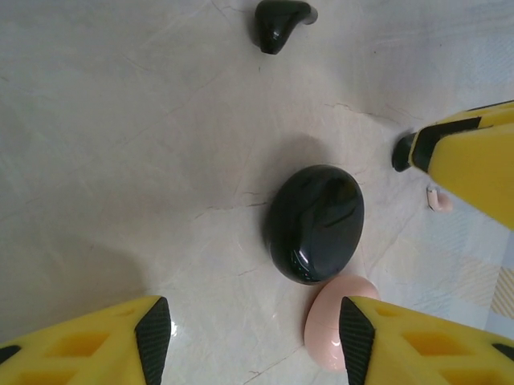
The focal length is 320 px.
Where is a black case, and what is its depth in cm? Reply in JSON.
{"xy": [313, 223], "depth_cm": 11.3}
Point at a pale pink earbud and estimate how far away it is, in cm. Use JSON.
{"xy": [438, 198], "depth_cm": 24.2}
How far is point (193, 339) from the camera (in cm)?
11.2
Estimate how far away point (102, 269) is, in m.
0.086
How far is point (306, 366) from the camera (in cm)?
16.7
